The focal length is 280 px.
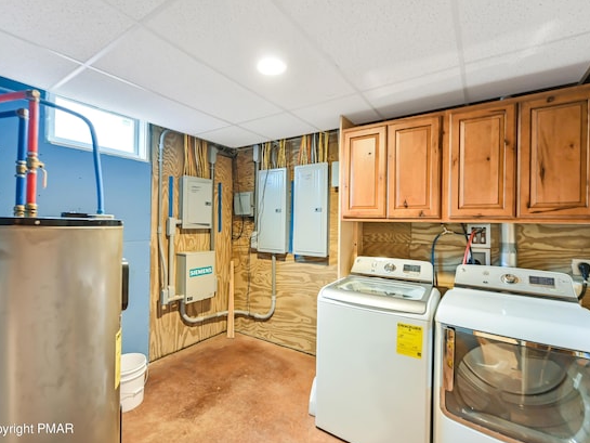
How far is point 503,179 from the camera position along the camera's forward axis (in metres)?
1.77

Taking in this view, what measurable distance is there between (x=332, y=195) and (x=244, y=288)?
156cm

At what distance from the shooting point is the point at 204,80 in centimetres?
170

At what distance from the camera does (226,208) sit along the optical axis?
3388 millimetres

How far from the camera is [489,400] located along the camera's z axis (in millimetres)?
1539

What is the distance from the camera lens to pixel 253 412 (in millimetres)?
2041

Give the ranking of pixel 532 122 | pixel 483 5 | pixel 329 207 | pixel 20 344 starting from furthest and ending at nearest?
pixel 329 207
pixel 532 122
pixel 483 5
pixel 20 344

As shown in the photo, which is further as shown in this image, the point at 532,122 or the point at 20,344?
the point at 532,122

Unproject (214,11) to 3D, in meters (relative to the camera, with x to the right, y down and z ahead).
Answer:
(-0.33, -0.86, 1.15)

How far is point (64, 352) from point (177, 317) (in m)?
2.19

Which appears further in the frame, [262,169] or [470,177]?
[262,169]

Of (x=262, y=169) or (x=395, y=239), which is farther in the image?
(x=262, y=169)

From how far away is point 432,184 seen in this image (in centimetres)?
197

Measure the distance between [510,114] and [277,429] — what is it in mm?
2467

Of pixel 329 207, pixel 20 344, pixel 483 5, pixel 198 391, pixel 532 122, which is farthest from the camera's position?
pixel 329 207

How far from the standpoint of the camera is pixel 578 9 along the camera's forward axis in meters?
1.16

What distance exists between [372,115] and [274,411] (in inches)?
93.4

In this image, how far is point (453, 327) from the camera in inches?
61.3

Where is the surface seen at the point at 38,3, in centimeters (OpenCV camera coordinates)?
(-103, -87, 108)

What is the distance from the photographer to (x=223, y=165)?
334 cm

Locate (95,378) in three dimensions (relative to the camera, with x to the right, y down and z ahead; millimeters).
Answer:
(-635, 499, 879)

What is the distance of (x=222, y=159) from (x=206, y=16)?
7.24ft

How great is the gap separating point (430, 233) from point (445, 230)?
11cm
